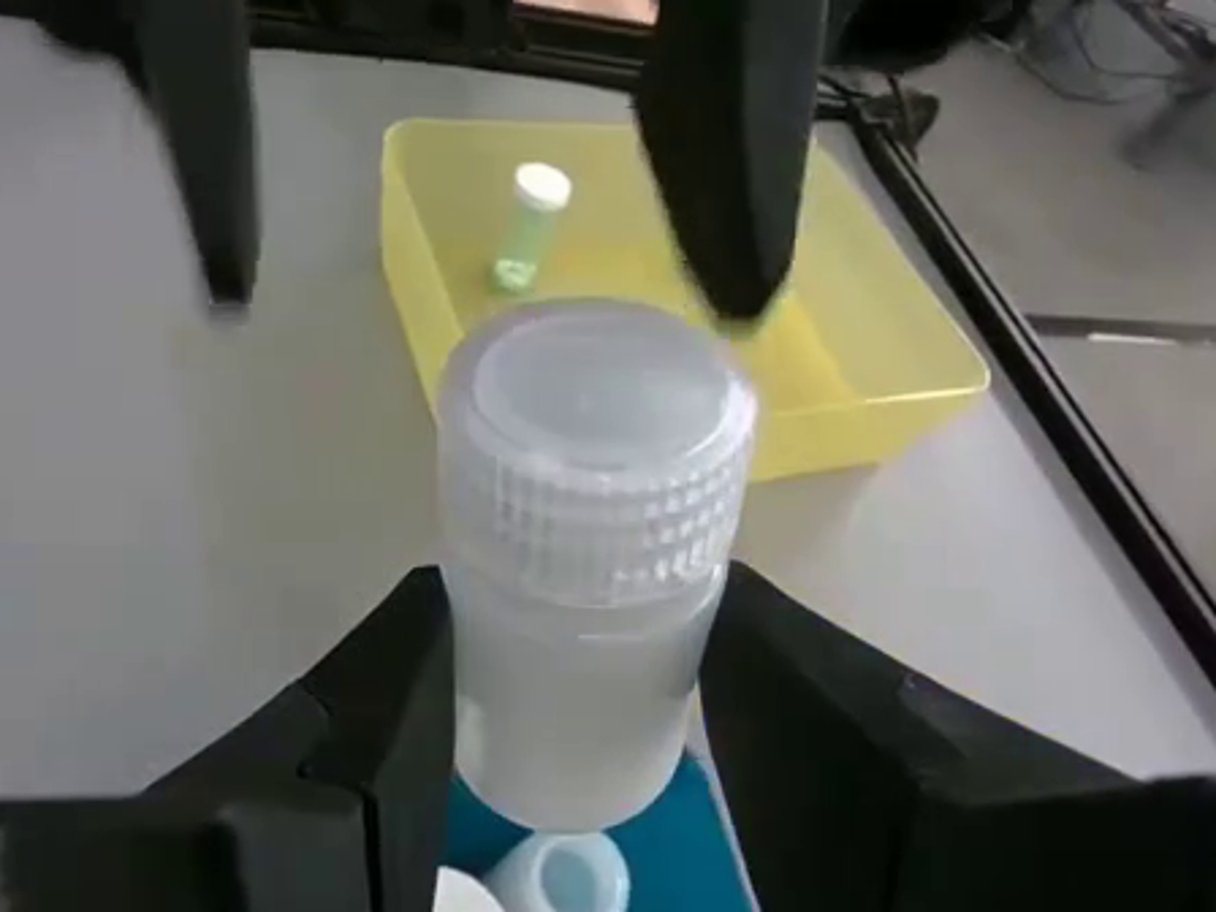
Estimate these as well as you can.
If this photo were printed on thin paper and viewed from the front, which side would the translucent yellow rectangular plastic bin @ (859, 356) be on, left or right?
Right

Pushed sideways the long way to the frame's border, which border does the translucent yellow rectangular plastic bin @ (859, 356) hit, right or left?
Left

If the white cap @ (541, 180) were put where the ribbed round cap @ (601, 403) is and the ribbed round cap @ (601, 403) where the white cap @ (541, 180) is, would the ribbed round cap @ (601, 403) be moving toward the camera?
No

